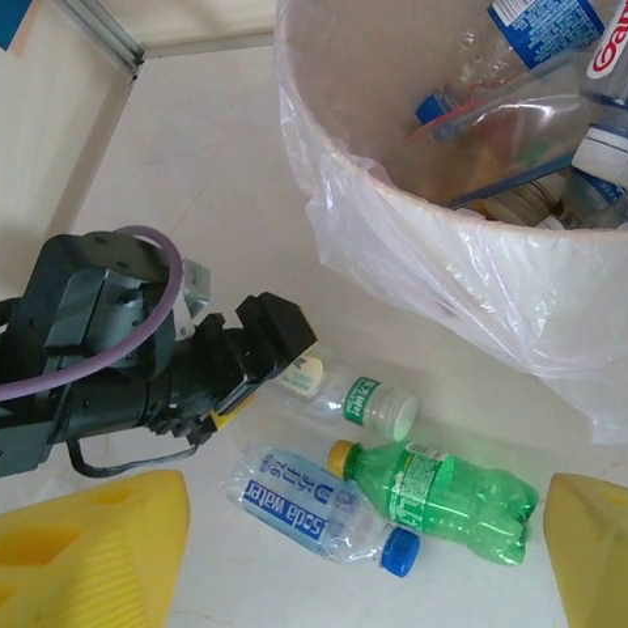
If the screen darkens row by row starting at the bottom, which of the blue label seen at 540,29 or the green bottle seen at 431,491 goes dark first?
the green bottle
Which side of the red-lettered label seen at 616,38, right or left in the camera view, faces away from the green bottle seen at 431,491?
right
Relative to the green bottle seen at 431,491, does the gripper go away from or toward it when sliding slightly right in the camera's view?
toward
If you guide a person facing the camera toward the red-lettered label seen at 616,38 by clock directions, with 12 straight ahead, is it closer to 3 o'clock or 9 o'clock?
9 o'clock
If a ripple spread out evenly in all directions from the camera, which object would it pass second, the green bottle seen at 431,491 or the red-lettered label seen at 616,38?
the green bottle
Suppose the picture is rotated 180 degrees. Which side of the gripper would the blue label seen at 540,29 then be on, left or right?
left
